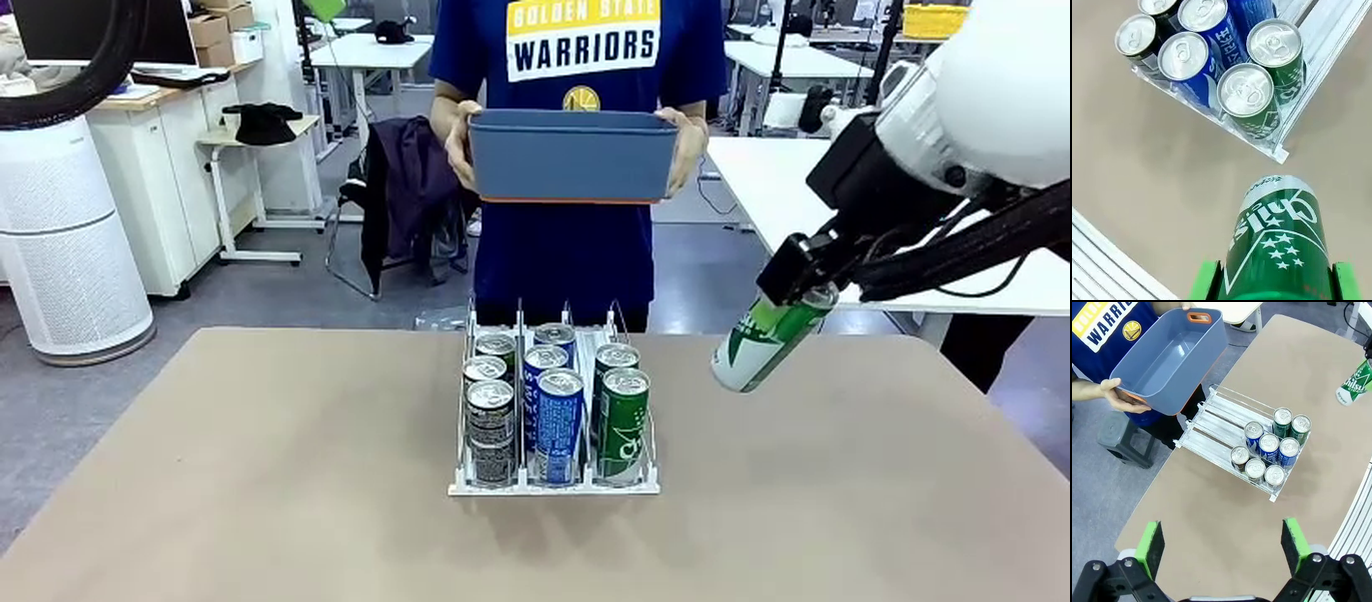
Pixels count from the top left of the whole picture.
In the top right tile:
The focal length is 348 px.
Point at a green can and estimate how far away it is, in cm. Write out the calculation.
Position in the image: (1275, 263)
Edges: (1219, 290), (1329, 279)
Span in pixels = √((1329 − 1219)² + (290 − 279)²) = 111 px
True span ≈ 4.2 cm
Depth = focal length × true span / span in pixels = 348 × 4.2 / 111 = 13.2 cm
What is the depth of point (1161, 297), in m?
0.575
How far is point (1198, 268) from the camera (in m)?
0.440
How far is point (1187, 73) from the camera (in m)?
0.311
